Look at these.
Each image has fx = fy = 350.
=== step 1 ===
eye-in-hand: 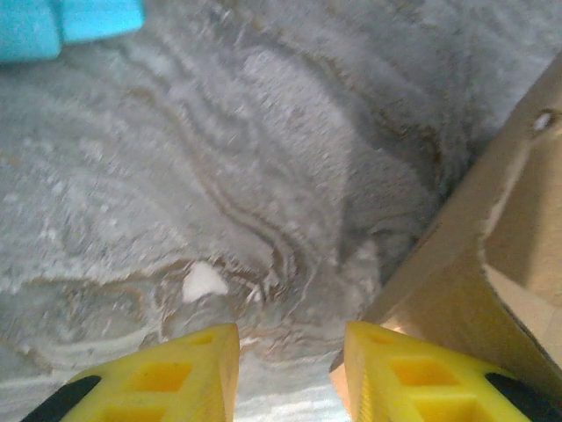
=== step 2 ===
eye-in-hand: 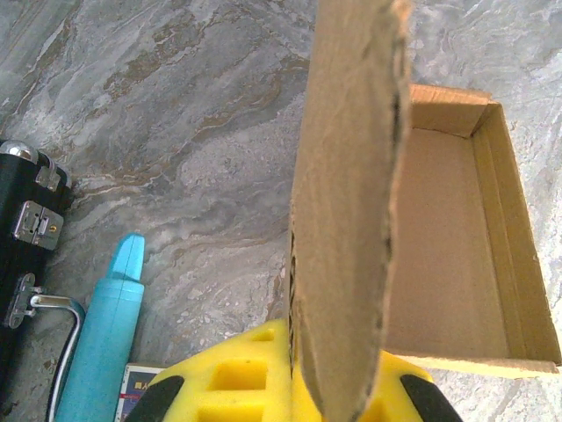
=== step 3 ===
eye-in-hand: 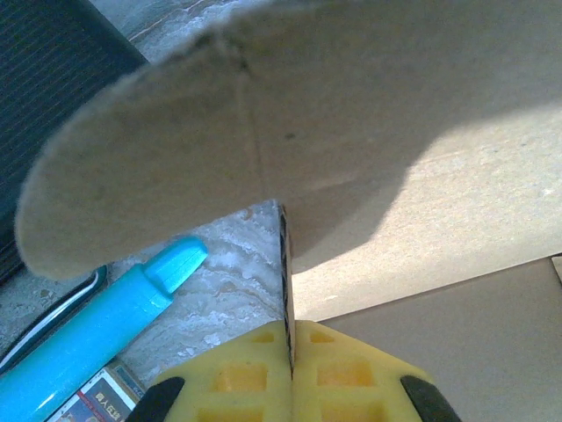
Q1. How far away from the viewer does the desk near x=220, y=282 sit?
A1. ~226 mm

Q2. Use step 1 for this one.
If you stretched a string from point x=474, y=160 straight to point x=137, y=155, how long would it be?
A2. ~262 mm

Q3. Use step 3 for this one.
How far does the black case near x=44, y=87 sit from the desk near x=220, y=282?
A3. ~145 mm

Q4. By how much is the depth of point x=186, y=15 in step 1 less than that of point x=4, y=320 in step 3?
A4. 42 mm

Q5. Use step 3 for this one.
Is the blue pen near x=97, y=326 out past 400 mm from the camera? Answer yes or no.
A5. no

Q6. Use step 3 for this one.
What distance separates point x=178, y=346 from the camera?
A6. ~218 mm

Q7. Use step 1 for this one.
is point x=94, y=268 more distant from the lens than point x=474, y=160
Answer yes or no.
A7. no

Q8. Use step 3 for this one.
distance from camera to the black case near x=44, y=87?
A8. ~174 mm

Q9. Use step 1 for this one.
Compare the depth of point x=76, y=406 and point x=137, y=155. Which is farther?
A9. point x=137, y=155

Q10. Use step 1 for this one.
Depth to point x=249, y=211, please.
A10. ~178 mm

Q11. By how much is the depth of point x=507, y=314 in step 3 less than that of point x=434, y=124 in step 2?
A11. 79 mm

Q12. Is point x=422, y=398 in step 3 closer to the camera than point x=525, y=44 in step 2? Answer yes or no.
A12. yes

